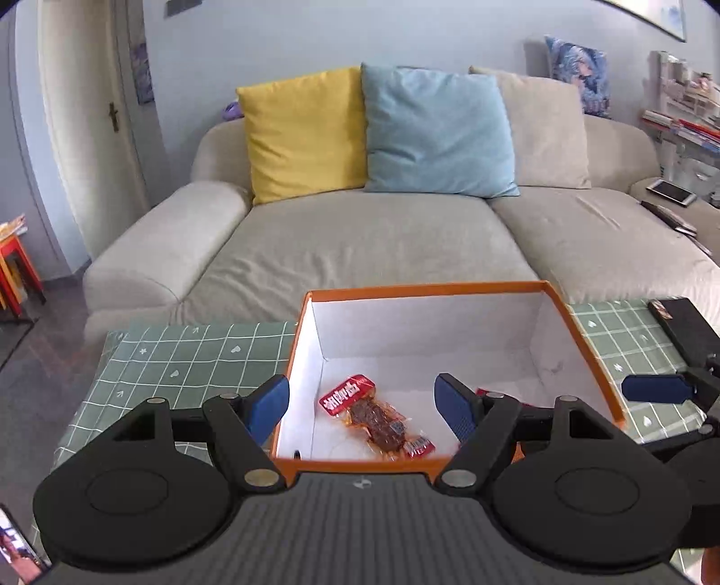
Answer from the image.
| the beige sofa near (360, 238) camera distance (cm) | 71.2 |
| the orange-rimmed white box near (428, 288) z distance from camera (cm) | 38.2 |
| the red label near (348, 394) z distance from camera (cm) | 38.6 |
| Distance (the orange-rimmed white box near (428, 288), the red label near (348, 394)) (cm) | 15.5 |
| 3D distance between pixel (218, 219) and the beige sofa near (360, 238) (cm) | 44.3 |
| farther from lens, pixel (218, 219) or pixel (540, 219) | pixel (218, 219) |
| pixel (484, 261) depth (cm) | 62.0 |
| pixel (173, 197) depth from viewpoint (cm) | 91.8 |
